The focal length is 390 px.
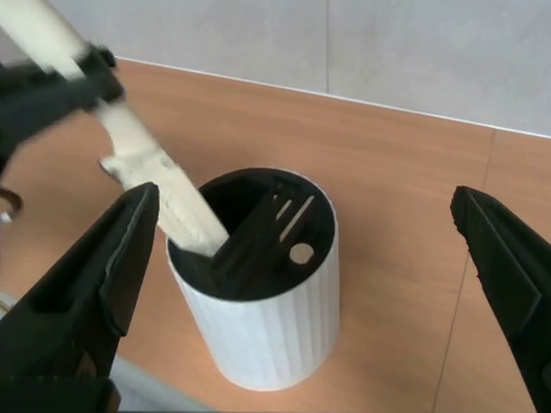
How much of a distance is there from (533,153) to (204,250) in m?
0.571

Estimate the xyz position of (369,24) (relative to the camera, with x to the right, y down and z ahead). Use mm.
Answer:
(157, -307, 649)

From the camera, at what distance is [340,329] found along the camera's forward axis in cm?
46.5

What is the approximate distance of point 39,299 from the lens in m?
0.077

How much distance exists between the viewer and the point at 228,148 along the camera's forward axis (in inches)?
28.47

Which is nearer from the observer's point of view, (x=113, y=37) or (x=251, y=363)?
(x=251, y=363)

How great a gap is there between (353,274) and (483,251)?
0.418m

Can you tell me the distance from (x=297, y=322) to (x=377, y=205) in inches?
12.09

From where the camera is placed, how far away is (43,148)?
80.6cm

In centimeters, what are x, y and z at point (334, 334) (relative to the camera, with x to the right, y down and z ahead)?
(6.5, 14.1, 43.0)

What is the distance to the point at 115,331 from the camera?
0.089 metres

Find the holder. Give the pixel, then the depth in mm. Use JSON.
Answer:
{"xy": [256, 315], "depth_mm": 296}

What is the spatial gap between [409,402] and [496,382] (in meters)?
0.094

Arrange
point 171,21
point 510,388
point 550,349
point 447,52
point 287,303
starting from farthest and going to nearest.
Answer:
point 171,21, point 447,52, point 510,388, point 287,303, point 550,349

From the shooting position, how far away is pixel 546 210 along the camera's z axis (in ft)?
1.772

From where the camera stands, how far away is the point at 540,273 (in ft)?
0.274

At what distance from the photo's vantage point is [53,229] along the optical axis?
0.644 meters

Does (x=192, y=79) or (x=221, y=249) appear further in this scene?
(x=192, y=79)
